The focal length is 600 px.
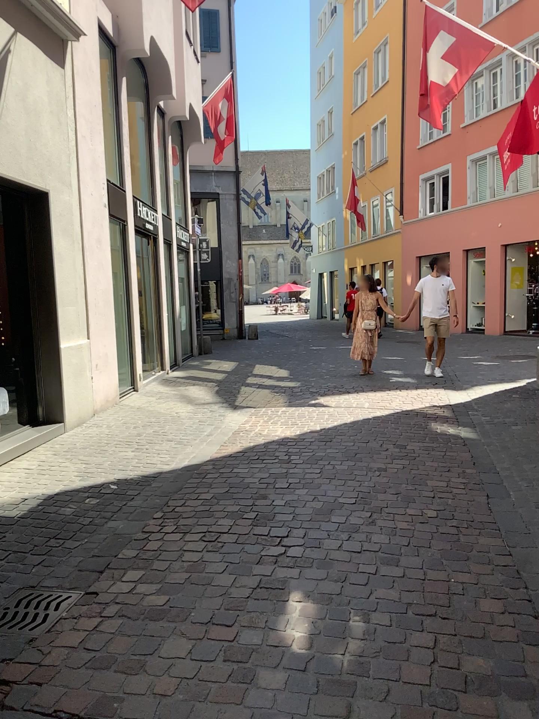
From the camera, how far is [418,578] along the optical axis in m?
2.81

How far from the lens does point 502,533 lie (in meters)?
3.34

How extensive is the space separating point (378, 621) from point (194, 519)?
1480 mm

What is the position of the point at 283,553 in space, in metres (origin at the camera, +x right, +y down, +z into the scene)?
(0.07, 1.01, 3.10)

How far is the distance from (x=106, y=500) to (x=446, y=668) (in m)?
2.55

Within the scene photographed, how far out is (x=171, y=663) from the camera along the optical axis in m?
2.21

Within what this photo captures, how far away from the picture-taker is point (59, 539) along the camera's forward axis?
342 cm

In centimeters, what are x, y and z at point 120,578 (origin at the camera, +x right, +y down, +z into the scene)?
(-73, 107, 291)

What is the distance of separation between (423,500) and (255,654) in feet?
6.29

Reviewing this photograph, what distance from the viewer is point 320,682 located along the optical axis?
2078 millimetres

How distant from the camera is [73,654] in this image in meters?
2.31

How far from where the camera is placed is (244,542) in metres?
3.27

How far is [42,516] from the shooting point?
3727mm

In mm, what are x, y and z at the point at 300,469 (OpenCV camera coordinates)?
(226, 846, 4539)

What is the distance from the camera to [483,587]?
2.74m
